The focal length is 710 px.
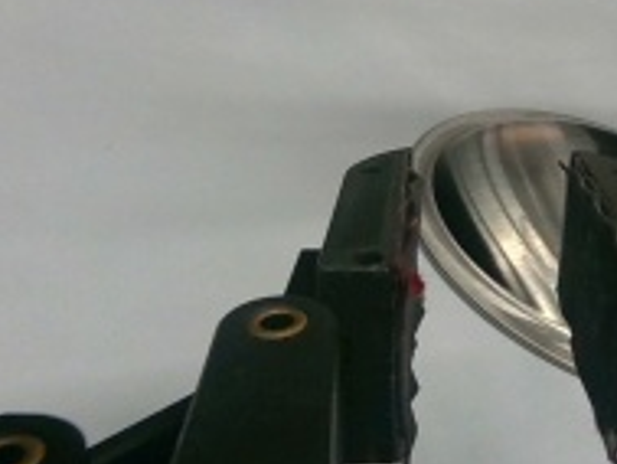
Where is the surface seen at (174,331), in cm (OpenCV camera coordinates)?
(-3.0, 2.2, 17.0)

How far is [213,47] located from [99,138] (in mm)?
79

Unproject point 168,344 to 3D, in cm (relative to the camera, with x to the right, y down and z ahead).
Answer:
(-3.0, 2.5, 16.6)

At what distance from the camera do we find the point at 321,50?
0.979ft

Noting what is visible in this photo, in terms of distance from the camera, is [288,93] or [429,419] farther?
[288,93]

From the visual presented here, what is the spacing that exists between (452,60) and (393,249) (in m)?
0.258

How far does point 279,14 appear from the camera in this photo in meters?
0.318

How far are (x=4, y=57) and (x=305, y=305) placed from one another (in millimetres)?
212

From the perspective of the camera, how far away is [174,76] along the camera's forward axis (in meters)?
0.259

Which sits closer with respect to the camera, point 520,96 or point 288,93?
point 288,93

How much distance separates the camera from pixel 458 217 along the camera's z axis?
21.4 centimetres

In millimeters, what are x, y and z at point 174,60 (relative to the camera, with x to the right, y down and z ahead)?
(-48, -63, 269)

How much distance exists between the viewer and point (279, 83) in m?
0.270

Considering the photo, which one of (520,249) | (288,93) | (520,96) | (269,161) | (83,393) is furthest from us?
(520,96)

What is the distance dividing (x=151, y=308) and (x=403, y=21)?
22.0cm

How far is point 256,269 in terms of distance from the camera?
0.622 feet

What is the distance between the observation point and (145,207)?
20.2cm

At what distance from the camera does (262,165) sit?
0.743ft

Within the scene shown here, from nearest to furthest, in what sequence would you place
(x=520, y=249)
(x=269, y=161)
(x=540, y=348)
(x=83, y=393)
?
(x=83, y=393) → (x=540, y=348) → (x=520, y=249) → (x=269, y=161)

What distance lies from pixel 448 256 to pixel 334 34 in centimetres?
15.0

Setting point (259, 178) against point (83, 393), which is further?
point (259, 178)

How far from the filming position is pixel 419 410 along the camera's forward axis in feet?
0.535

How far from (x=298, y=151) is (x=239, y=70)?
0.055 metres
